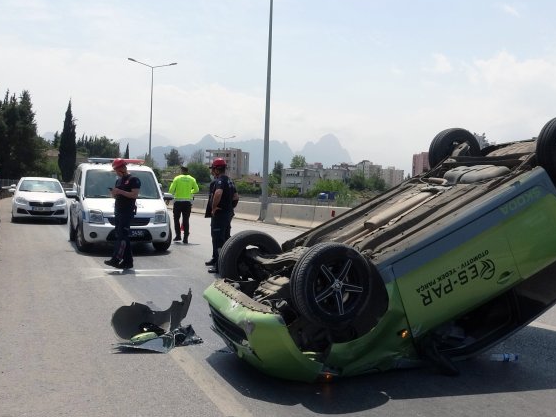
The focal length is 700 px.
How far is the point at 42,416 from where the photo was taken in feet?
14.4

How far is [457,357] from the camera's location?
5.67 metres

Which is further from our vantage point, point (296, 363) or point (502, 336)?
point (502, 336)

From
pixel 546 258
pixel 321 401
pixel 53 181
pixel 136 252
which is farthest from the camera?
pixel 53 181

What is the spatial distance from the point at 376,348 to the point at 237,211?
26887 mm

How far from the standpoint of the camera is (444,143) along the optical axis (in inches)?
296

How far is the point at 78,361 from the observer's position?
5.72 metres

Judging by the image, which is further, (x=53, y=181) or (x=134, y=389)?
(x=53, y=181)

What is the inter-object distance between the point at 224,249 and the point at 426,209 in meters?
1.75

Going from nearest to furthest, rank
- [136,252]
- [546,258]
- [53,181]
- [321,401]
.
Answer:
[321,401] → [546,258] → [136,252] → [53,181]

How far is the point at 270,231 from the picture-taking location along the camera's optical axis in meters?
22.5

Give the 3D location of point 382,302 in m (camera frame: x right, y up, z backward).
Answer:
(0.76, -0.69, -5.12)

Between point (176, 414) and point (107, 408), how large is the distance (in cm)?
47

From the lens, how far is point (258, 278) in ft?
20.1

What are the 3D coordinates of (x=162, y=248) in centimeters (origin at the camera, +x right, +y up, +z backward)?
(-231, -80, -1414)

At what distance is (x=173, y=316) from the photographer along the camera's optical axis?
6.52 meters

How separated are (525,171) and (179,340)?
331 centimetres

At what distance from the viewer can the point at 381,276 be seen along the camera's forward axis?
512 centimetres

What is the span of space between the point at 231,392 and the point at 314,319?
30.9 inches

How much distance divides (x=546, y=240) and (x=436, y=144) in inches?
85.3

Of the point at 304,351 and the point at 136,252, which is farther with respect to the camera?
the point at 136,252

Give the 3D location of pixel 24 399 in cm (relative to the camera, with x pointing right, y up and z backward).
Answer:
(-170, -128, -473)

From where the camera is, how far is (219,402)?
4690mm
